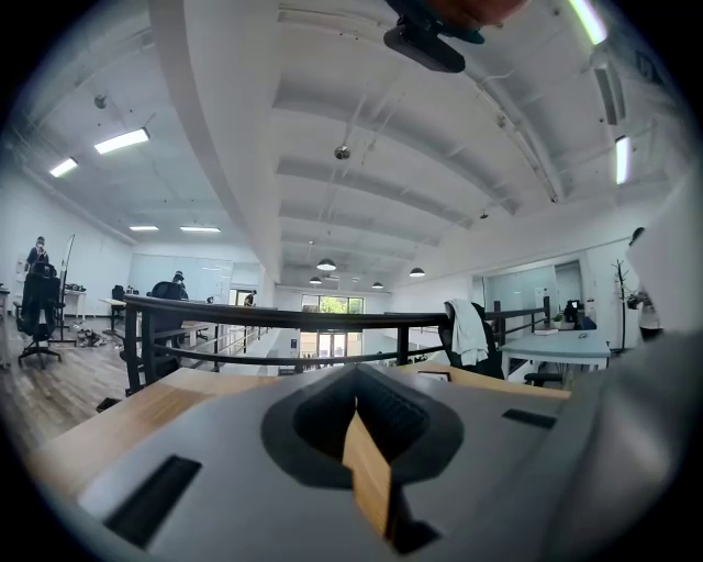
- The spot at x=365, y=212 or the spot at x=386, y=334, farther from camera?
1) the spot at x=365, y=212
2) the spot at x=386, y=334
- 2) the spot at x=386, y=334
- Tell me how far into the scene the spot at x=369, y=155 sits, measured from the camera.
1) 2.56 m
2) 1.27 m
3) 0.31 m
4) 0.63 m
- 1) 2.56 m
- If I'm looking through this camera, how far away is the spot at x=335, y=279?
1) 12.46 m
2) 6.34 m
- 2) 6.34 m
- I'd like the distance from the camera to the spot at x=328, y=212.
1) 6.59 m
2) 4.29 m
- 2) 4.29 m
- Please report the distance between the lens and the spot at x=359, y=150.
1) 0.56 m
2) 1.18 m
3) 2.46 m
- 3) 2.46 m
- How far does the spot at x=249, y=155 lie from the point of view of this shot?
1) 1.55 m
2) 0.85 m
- 1) 1.55 m
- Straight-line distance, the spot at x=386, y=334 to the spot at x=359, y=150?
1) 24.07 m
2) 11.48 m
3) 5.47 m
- 3) 5.47 m
